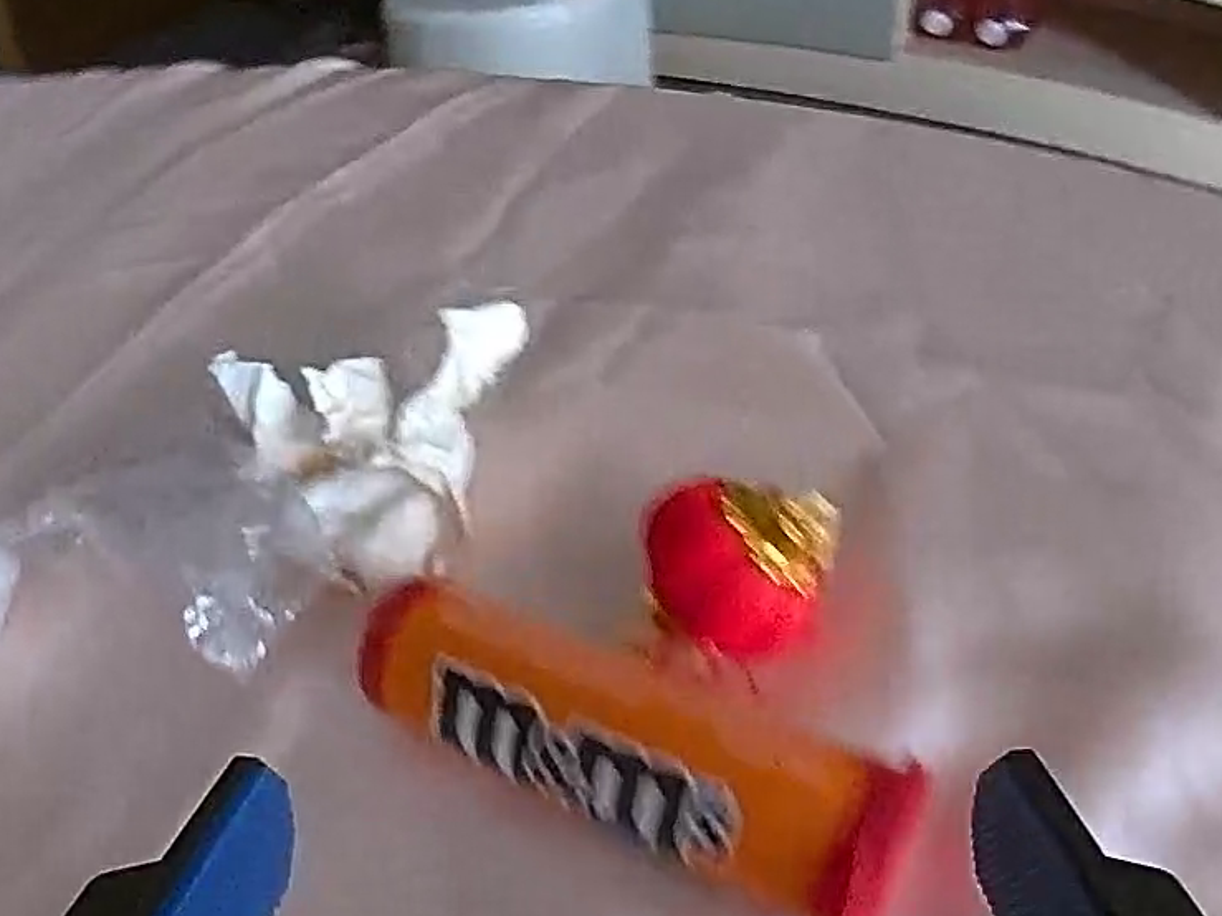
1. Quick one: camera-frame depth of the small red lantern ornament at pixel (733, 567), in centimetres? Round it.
About 18 cm
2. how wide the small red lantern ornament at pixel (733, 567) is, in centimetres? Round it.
About 3 cm
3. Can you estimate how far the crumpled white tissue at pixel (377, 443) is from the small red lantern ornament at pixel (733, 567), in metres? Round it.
About 0.09 m
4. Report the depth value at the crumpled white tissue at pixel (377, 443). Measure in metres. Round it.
About 0.22 m
